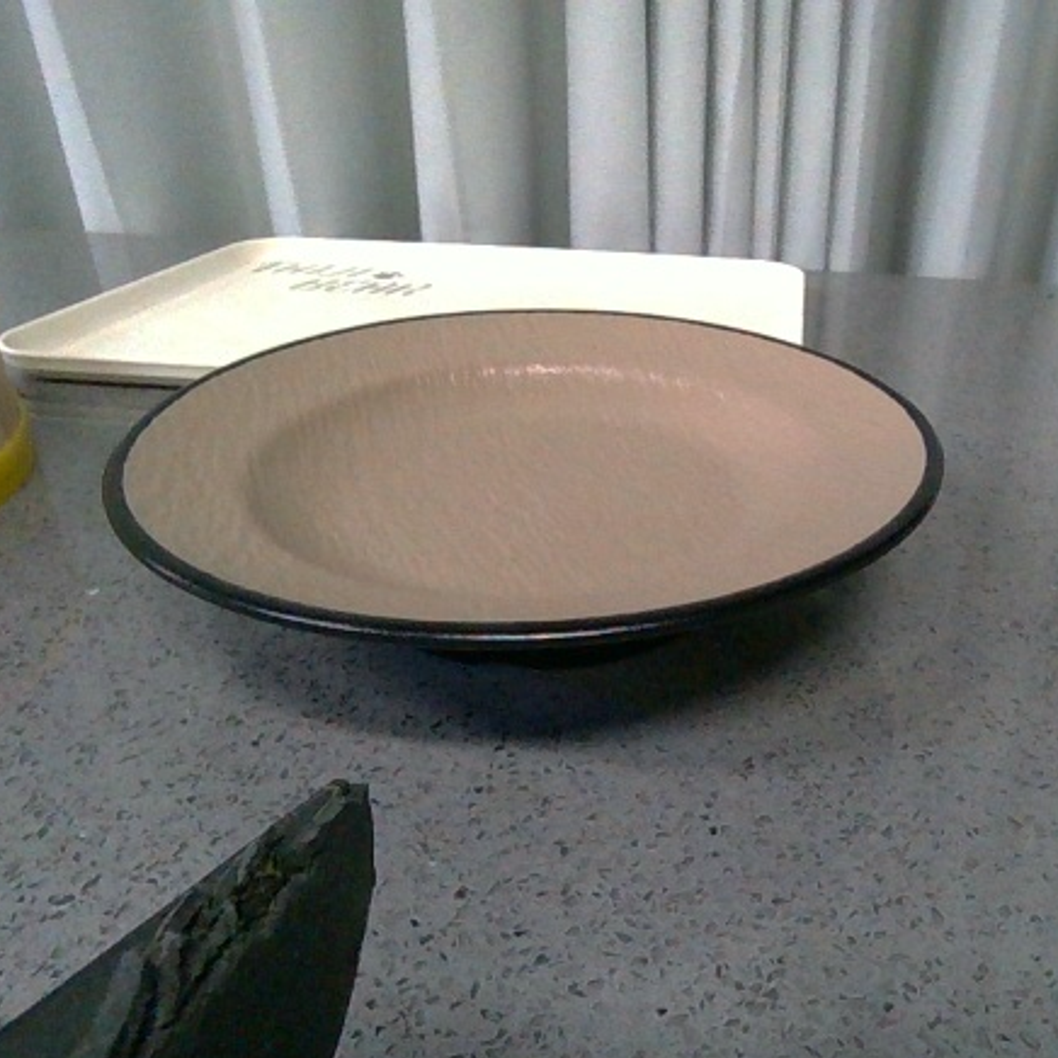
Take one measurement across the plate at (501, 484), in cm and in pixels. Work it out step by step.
Physical span ~ 20.5 cm
Edges: (105, 481), (940, 481)
Apparent span = 940 - 105 = 835 px
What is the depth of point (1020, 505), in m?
0.350
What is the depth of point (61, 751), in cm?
22.3
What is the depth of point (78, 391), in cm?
43.6
